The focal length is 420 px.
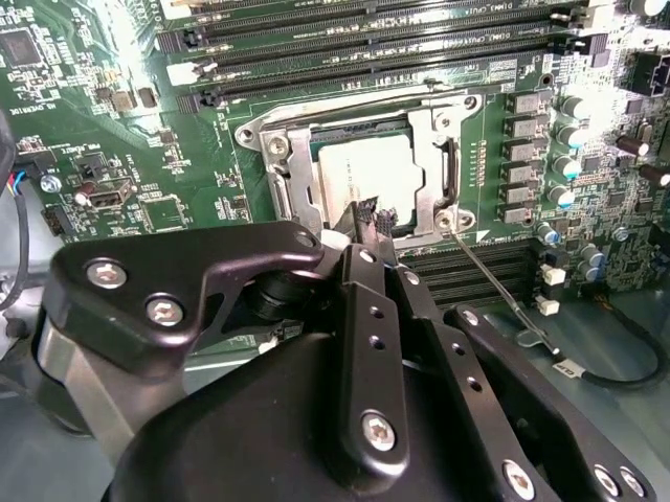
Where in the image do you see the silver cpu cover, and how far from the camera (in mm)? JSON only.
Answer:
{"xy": [434, 168], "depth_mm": 178}

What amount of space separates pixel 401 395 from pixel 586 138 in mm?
167

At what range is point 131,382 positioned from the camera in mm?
67

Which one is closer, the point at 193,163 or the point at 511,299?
the point at 193,163

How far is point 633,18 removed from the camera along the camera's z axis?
0.160 meters

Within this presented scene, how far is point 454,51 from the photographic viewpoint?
16.0cm

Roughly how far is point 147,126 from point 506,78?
0.484 ft

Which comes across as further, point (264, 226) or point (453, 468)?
point (264, 226)

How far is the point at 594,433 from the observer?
0.290 ft

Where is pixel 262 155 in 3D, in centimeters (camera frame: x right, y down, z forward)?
(-3.0, -3.9, 17.3)

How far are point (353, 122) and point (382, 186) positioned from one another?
0.030 m

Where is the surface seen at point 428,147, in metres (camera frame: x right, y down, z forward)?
(0.040, -0.042, 0.173)

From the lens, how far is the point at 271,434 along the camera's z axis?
0.208ft

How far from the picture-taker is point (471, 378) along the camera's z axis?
87 mm

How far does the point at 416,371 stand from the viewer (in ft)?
0.301

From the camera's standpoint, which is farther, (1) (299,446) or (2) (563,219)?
(2) (563,219)

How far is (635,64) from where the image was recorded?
0.169 m

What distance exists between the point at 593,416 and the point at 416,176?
131 millimetres
